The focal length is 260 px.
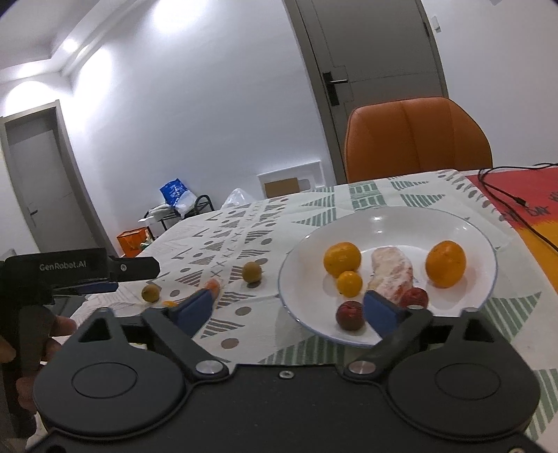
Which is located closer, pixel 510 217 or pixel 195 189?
pixel 510 217

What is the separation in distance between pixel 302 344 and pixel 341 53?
1.719m

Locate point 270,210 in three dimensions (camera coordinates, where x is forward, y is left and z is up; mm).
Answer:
(529, 34, 40)

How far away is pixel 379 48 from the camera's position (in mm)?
1288

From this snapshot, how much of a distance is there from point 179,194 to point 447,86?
2.139 m

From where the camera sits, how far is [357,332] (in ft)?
0.634

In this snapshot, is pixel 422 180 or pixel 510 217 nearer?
pixel 510 217

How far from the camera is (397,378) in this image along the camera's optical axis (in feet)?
0.162

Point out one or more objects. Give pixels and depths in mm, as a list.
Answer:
- orange chair (419, 139): 705 mm
- white plate (464, 223): 229 mm

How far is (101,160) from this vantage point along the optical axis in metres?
2.113

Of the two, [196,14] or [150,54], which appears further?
[150,54]

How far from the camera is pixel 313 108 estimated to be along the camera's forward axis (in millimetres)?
1583

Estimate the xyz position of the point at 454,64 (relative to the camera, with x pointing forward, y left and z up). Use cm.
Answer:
(104.7, -98.0, 96.7)

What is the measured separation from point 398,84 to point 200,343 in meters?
1.743

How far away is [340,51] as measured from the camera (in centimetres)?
135.6

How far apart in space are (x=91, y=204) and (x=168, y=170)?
3.618 feet

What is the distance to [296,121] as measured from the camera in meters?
1.644

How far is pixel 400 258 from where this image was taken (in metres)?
0.236
